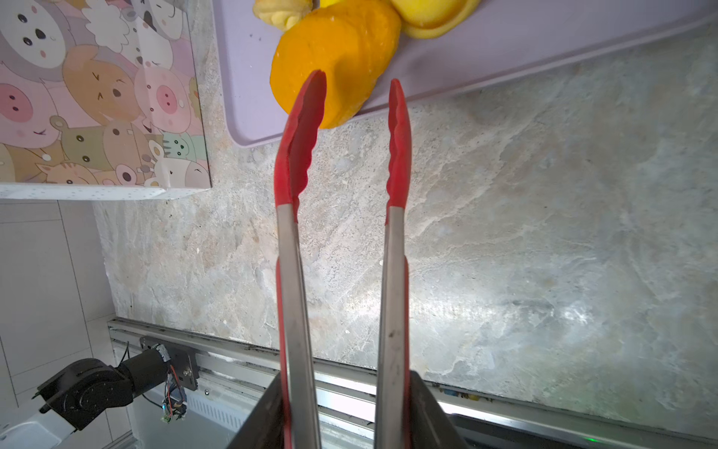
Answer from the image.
**Question:** Quick sanity check: the spot at pixel (415, 200) more than 0.08m out from the camera?
Options: No | Yes
**Answer:** Yes

**Question:** ok so the spot at pixel (414, 124) and the spot at pixel (73, 79), which one is further away from the camera in this shot
Options: the spot at pixel (414, 124) | the spot at pixel (73, 79)
**Answer:** the spot at pixel (73, 79)

**Question:** What's the distance to the spot at pixel (237, 151) from the camera position?
Options: 0.073m | 0.309m | 0.150m
**Answer:** 0.309m

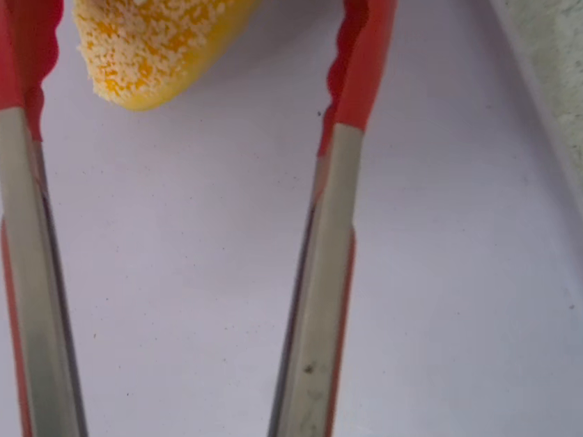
**Question:** Quick sanity check: the spot at pixel (161, 29) more than 0.07m out from the camera?
Options: Yes | No
**Answer:** Yes

**Question:** ok so the spot at pixel (581, 0) and the spot at pixel (205, 324), which one is further away from the camera in this shot
Options: the spot at pixel (205, 324) | the spot at pixel (581, 0)
**Answer:** the spot at pixel (205, 324)

**Question:** What's the distance to the spot at pixel (77, 8) from the camera position?
Options: 0.123m | 0.059m
**Answer:** 0.123m

